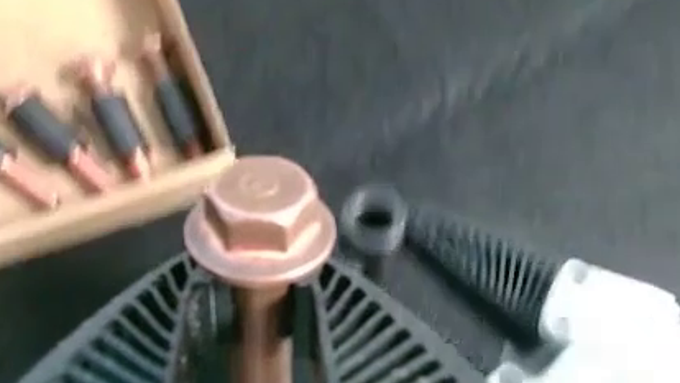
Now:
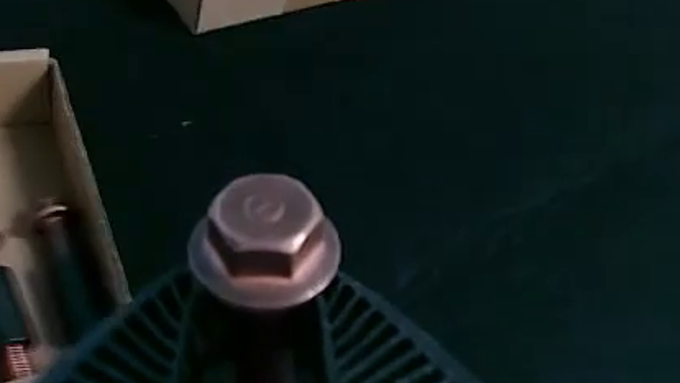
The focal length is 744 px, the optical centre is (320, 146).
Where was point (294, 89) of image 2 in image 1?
out of view
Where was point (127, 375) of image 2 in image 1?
on the gripper
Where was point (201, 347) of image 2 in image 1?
on the gripper
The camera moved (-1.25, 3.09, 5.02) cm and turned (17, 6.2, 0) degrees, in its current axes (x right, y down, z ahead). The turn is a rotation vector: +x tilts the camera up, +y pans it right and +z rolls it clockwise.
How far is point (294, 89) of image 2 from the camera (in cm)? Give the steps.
In image 1: out of view, so can't triangulate
Depth ≈ 41.1 cm
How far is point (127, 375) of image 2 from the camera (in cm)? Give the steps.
In image 1: it moves with the camera, so can't triangulate
Depth ≈ 9.6 cm
